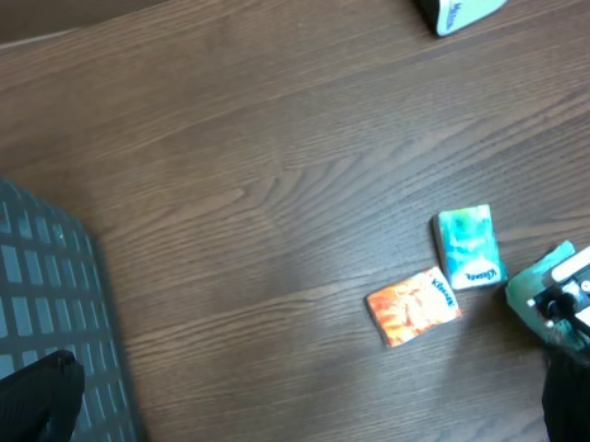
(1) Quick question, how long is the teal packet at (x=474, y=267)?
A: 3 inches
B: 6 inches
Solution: A
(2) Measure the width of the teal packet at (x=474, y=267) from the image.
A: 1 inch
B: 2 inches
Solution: B
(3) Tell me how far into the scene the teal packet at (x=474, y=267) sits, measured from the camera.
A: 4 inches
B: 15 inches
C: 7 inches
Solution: B
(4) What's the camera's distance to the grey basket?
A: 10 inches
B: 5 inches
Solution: A
